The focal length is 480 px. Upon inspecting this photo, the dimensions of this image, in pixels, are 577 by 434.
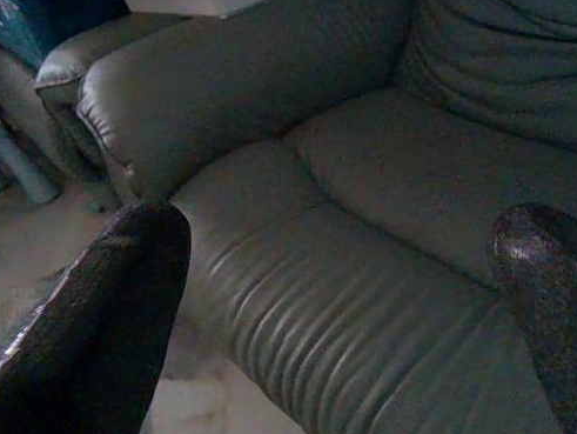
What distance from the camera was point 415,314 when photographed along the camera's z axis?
51.5 cm

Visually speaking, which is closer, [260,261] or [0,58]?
[260,261]

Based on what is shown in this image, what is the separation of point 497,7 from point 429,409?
23.66 inches

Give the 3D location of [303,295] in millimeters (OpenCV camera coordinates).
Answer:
(19, 92, 563)

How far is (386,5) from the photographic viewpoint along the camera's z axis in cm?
87.0

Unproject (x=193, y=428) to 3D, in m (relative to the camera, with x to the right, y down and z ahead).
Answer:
(-0.190, 0.425, 0.994)

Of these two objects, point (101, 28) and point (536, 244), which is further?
point (101, 28)

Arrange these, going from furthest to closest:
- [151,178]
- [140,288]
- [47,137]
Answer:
[47,137] > [151,178] > [140,288]

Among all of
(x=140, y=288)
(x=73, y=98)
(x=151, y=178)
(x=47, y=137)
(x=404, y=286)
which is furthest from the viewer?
(x=47, y=137)

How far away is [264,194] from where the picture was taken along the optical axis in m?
0.688

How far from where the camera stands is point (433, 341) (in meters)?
0.487

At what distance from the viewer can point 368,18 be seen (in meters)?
0.855

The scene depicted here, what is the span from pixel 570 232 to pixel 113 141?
2.334 feet

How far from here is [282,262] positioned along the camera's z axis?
60.2cm

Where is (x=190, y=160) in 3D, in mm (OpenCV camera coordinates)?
(-145, -85, 723)

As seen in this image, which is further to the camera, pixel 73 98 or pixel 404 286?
pixel 73 98

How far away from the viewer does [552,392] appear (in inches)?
3.22

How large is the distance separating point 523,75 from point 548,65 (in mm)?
37

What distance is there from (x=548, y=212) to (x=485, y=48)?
2.455 feet

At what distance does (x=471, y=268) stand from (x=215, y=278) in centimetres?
32.2

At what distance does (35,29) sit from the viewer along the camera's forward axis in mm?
987

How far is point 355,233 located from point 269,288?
13.5cm

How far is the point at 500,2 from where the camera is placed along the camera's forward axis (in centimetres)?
70.5
